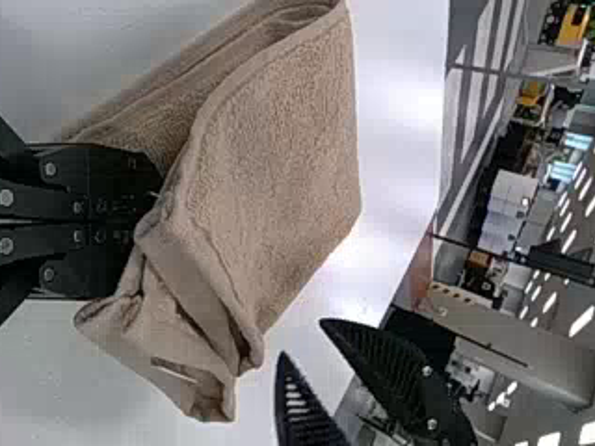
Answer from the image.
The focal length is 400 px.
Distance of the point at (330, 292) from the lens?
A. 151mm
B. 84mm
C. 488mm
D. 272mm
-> C
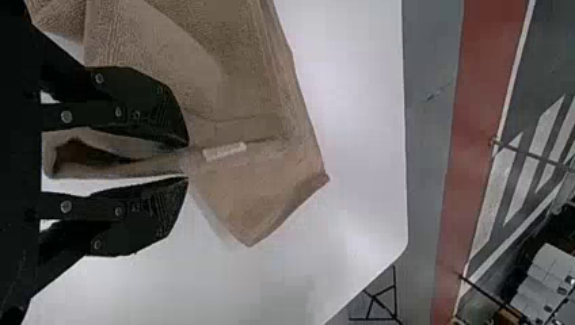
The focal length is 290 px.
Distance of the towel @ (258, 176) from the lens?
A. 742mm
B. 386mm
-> B
